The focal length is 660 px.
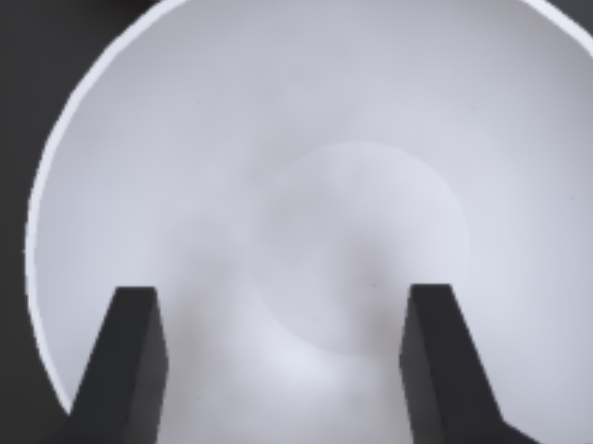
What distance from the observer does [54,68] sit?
0.723 ft

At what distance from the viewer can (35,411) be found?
25.4cm

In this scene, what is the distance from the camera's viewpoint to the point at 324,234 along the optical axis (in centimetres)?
21.7

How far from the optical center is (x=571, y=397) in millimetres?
184

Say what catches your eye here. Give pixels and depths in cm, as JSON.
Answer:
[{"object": "bowl", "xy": [321, 217], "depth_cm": 21.6}]

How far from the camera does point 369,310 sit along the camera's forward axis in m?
0.220

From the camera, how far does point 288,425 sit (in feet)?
0.717
